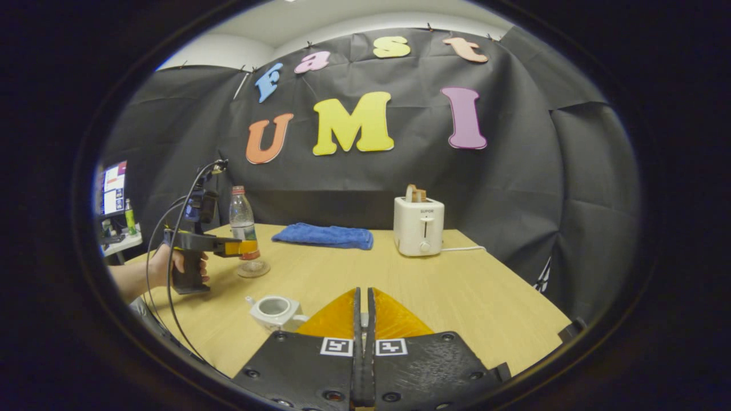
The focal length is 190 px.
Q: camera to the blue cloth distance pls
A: 607 millimeters
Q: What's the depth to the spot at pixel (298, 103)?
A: 721 millimeters
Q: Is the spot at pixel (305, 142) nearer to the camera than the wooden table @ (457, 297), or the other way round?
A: the wooden table @ (457, 297)
